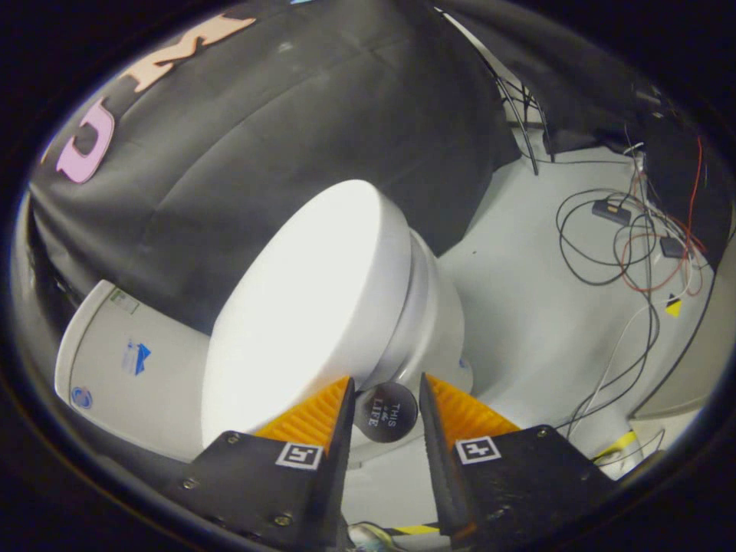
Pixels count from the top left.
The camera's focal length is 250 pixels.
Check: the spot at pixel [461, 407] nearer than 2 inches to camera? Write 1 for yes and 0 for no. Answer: 0
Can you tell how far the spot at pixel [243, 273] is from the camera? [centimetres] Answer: 63.1 centimetres.
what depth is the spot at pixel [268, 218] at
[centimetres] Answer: 55.5 centimetres.
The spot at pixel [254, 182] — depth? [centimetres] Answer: 48.9 centimetres.
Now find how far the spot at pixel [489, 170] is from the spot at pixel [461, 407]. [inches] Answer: 31.3 inches.
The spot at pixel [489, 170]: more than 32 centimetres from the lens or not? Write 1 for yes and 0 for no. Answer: 1
